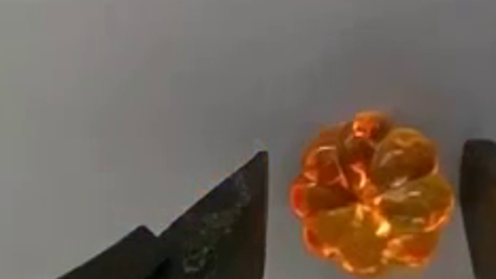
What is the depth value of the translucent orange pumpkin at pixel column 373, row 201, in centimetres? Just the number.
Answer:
9.9
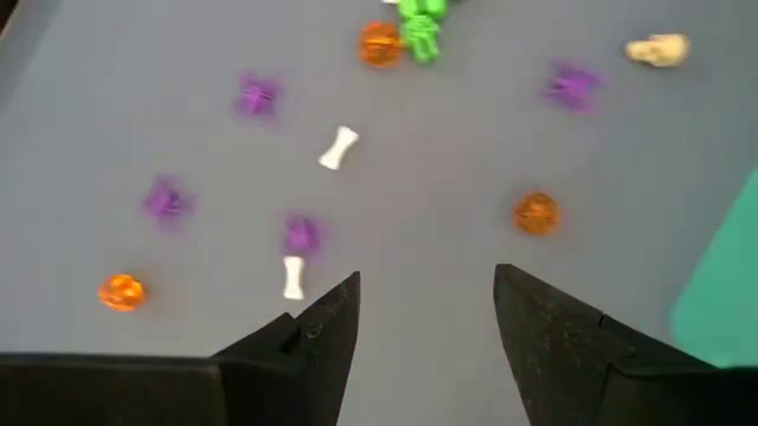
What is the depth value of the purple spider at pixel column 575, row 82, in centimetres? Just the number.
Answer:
20.3
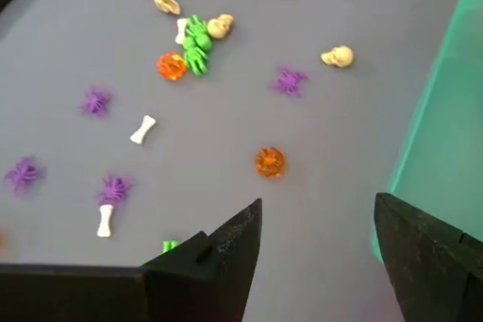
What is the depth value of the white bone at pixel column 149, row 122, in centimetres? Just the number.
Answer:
25.8
